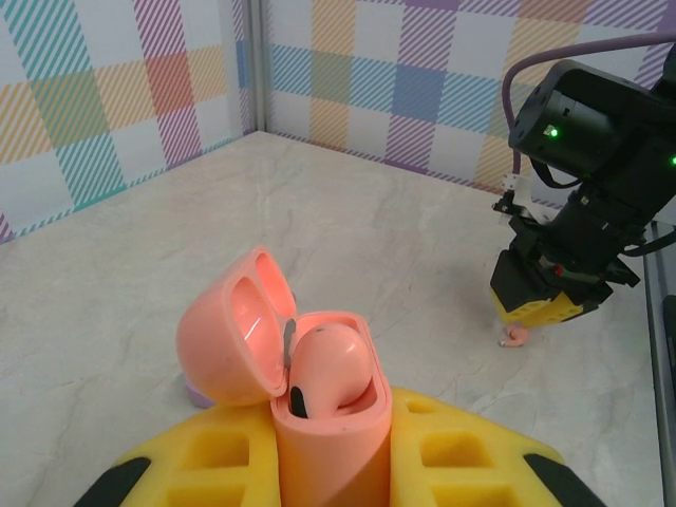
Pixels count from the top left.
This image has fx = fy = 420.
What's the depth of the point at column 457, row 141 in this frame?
~0.729m

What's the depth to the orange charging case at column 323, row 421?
~0.064m

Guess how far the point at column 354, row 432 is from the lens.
~0.062m

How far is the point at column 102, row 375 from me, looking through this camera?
~0.358m

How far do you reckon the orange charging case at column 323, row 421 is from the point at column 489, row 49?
~0.711m

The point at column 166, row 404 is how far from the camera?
~0.340m

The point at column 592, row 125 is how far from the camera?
~0.287m

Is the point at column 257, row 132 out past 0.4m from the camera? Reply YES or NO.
YES

